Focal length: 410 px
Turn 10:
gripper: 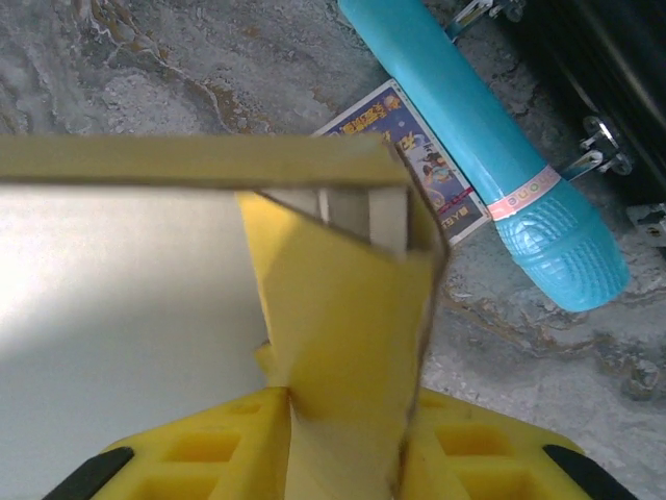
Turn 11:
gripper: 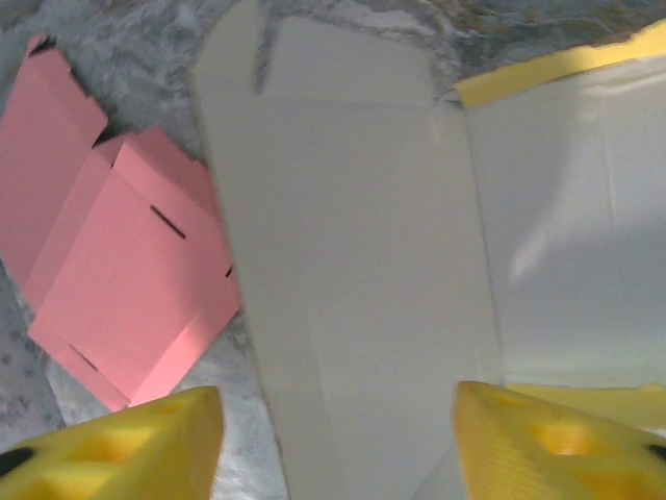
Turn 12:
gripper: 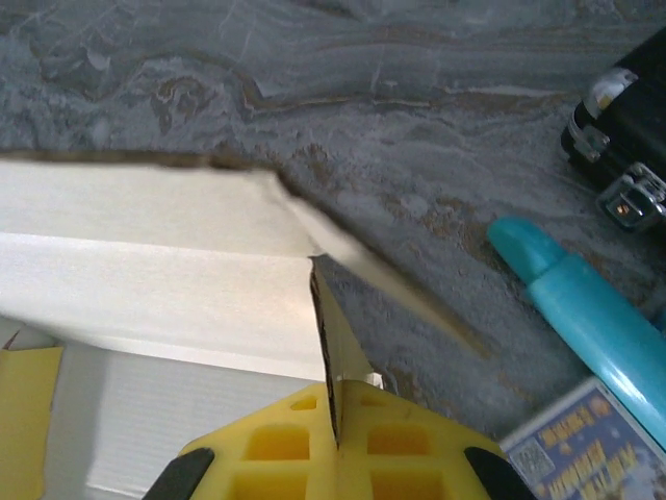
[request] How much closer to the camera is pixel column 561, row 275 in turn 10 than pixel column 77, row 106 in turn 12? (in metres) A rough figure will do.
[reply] 0.13
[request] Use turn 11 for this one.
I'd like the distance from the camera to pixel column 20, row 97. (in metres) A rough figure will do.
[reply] 0.39
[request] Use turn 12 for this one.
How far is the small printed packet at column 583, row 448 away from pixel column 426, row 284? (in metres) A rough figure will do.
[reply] 0.10
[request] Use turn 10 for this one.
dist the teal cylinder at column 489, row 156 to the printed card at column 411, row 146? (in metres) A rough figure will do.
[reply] 0.04
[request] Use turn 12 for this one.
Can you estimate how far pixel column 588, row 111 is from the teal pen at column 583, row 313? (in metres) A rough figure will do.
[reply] 0.09
